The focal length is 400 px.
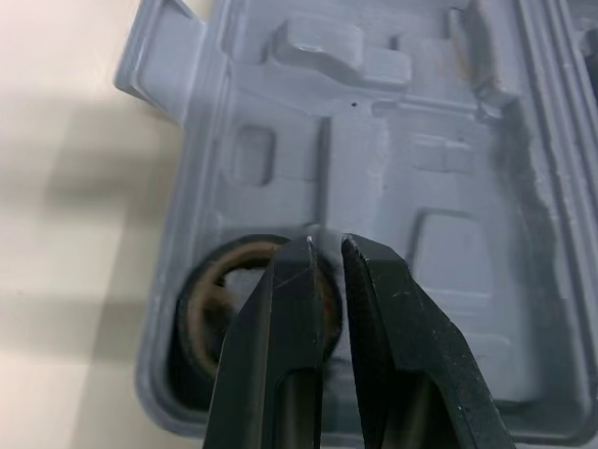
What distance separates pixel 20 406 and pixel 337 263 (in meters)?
0.089

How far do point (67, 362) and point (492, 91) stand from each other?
0.538 feet

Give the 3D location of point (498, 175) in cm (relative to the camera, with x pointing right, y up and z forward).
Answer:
(7.0, 1.7, 14.1)

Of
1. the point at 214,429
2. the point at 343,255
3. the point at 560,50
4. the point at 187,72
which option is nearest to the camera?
the point at 214,429

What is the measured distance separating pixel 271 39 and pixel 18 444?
14.7 cm

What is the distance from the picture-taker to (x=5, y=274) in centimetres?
11.1

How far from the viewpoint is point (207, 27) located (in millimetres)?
131

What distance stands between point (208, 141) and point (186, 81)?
20 millimetres

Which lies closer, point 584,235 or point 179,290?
point 179,290

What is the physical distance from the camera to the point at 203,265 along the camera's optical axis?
0.355ft

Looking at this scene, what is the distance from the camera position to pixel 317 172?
13.0 cm

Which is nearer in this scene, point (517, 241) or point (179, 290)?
point (179, 290)

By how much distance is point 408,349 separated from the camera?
0.062 meters

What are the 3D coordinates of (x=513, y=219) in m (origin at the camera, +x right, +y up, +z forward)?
(0.071, 0.002, 0.134)

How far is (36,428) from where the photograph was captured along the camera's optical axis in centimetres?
9.8

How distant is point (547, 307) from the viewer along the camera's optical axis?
122mm

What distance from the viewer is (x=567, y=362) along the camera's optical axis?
0.113 meters

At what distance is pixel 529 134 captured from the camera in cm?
14.1

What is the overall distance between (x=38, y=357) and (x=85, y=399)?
1.7cm

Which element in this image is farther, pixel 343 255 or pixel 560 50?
pixel 560 50

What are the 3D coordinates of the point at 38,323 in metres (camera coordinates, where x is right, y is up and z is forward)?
(-0.071, -0.027, 0.107)

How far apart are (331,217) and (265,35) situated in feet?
0.270

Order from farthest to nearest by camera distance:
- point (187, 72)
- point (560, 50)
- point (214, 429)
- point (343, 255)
point (560, 50)
point (187, 72)
point (343, 255)
point (214, 429)
